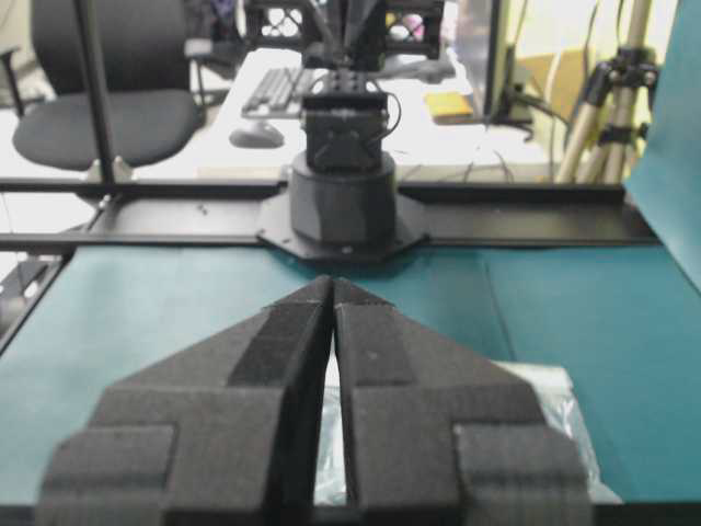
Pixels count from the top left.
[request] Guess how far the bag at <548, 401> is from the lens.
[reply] 3.2 inches
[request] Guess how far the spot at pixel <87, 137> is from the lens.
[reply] 60.8 inches
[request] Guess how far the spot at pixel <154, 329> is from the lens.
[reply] 25.2 inches
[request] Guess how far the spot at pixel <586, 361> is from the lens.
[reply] 24.2 inches
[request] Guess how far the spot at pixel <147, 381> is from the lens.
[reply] 3.7 inches
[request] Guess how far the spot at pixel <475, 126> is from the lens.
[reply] 46.6 inches
